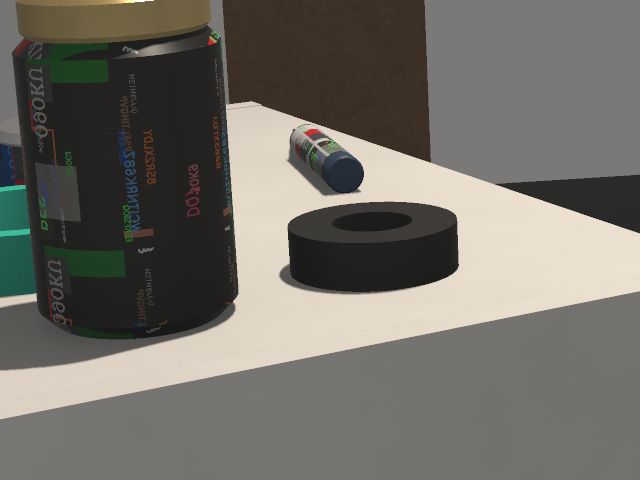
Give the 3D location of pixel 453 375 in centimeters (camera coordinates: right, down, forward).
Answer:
(4.7, 4.7, 58.6)

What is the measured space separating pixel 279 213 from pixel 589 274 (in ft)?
0.576

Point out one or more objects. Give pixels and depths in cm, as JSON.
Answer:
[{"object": "jar", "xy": [125, 165], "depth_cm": 57.0}]

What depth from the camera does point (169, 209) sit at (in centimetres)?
57.8

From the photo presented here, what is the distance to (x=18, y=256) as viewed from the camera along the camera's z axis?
651 millimetres

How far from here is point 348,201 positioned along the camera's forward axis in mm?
780

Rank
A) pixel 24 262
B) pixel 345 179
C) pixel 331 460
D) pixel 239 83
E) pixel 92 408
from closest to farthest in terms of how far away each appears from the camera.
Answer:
1. pixel 92 408
2. pixel 331 460
3. pixel 24 262
4. pixel 345 179
5. pixel 239 83

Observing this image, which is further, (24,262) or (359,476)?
(24,262)

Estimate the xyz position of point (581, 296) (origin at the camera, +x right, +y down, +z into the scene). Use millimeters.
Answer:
(95, 21, 610)

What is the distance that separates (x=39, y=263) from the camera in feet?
1.961

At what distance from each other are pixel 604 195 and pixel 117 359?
4763 mm

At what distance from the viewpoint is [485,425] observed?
1.955ft

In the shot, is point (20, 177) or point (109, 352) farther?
point (20, 177)

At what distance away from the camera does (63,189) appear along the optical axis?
1.894ft

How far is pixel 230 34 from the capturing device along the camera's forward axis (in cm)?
350.7

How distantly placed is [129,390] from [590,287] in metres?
0.184

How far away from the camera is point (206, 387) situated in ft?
1.791

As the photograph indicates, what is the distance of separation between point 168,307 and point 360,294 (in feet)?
0.267
